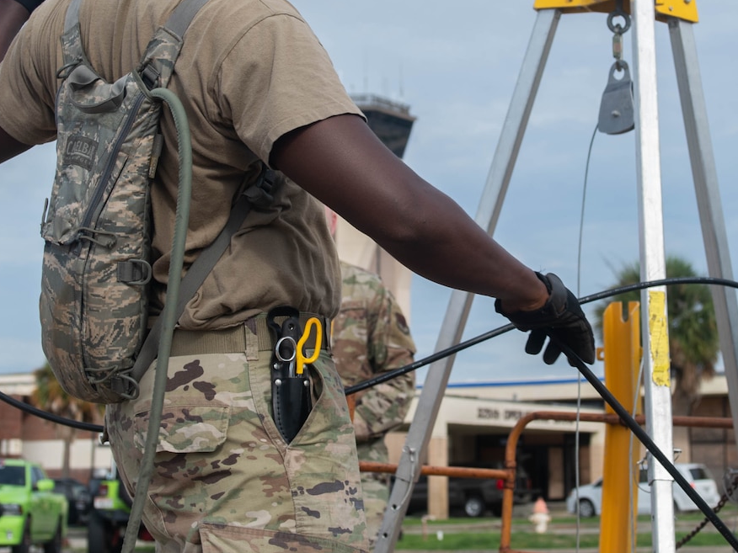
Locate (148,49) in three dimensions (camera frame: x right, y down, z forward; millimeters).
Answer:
(-368, -382, 2193)

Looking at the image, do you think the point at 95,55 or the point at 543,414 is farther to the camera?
the point at 543,414

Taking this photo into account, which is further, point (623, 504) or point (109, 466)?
point (109, 466)

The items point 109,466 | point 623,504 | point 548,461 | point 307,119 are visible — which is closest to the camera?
point 307,119

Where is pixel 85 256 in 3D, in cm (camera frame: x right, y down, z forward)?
(-47, -3, 220)

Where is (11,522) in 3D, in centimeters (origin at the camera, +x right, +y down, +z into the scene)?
(-557, 385, 2069)

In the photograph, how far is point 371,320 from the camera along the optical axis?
5.60 m

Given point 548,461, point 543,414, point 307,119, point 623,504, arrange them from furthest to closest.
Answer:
point 548,461 → point 543,414 → point 623,504 → point 307,119

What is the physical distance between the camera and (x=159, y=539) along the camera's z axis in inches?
87.0

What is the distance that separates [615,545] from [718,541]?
1895 centimetres

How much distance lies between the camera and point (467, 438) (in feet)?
169

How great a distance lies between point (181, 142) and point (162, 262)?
27 cm

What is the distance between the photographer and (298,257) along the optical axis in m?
2.29

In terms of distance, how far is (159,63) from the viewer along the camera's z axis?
217 cm

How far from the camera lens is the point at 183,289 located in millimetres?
2196

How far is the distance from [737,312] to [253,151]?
1692 mm

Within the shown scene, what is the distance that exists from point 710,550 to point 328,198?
18.9 m

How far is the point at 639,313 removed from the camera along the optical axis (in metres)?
3.12

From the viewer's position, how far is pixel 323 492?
2126mm

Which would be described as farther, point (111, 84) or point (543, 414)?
point (543, 414)

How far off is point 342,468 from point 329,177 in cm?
51

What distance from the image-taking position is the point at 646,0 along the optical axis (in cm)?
332

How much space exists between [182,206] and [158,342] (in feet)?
0.83
